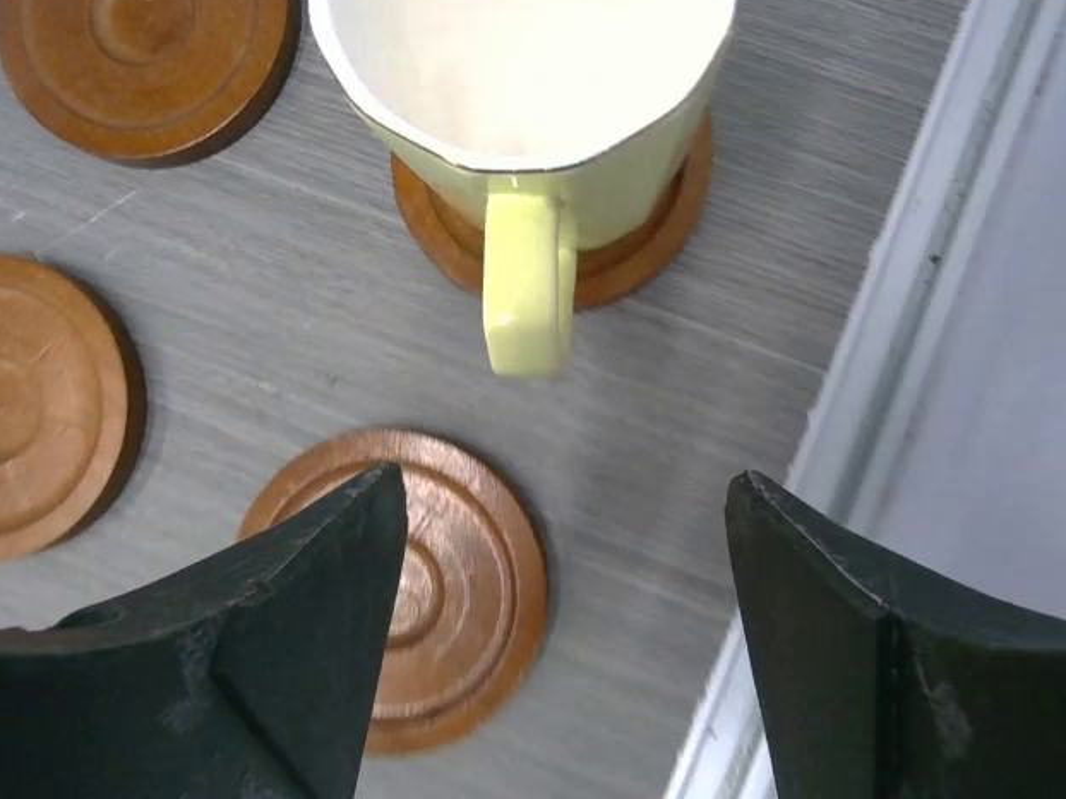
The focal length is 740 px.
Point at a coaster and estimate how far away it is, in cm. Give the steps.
Pixel: (146, 57)
Edge pixels: (4, 71), (288, 71)
Apparent size = 288 - 4 = 284 px
Real size ≈ 10.3 cm
Distance = focal length · real size / apparent size = 740 · 10.3 / 284 = 26.8 cm
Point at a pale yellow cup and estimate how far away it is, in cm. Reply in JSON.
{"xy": [554, 203], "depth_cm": 15.1}
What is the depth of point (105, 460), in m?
0.256
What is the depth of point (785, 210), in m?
0.254
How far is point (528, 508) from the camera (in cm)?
25.6
